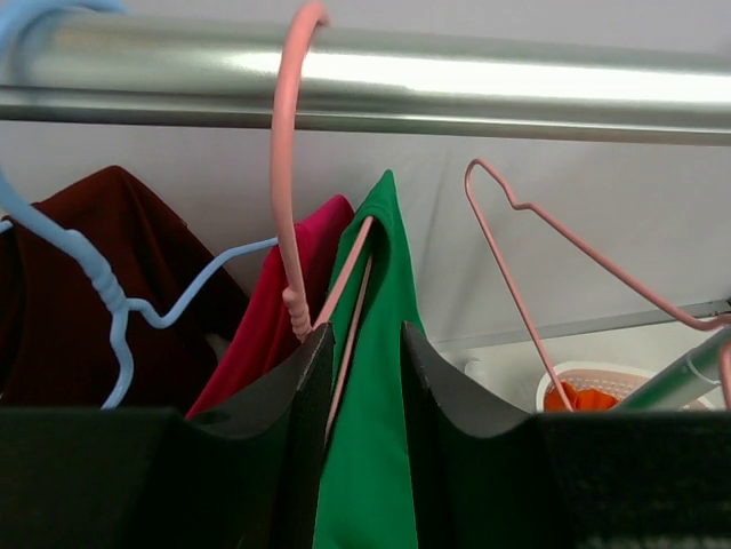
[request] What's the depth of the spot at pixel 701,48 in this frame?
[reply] 0.369 m from the camera.
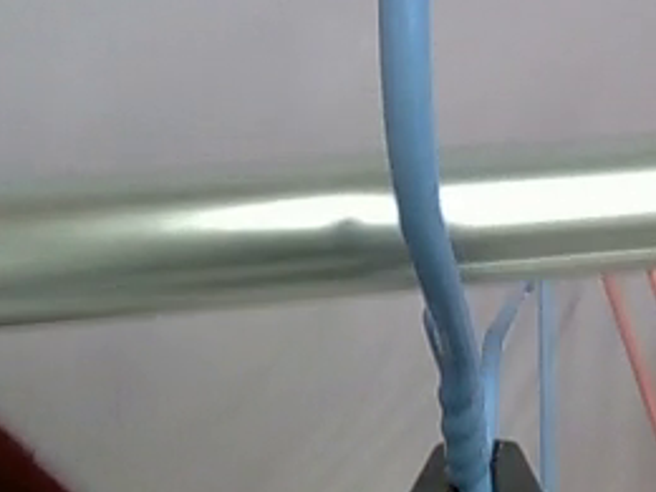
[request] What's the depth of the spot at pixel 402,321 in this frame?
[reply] 0.447 m from the camera.
